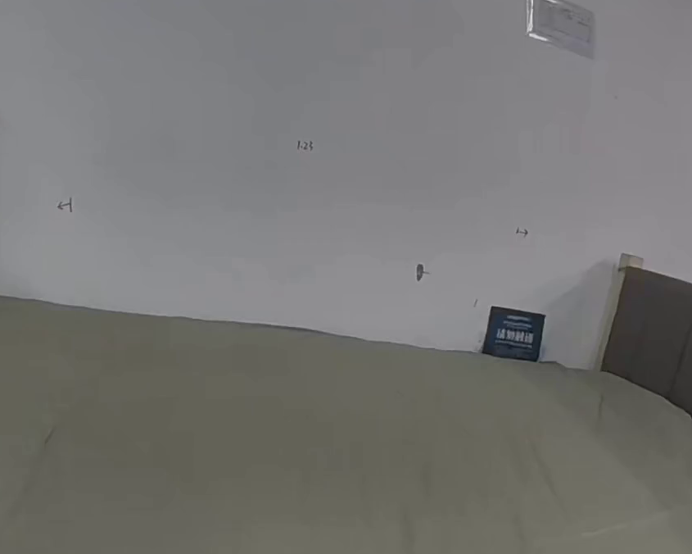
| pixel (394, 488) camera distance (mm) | 497 |
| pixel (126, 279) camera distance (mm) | 1167 |
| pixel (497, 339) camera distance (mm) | 1279 |
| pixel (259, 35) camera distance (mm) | 1111 |
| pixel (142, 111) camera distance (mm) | 1113 |
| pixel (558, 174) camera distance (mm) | 1226 |
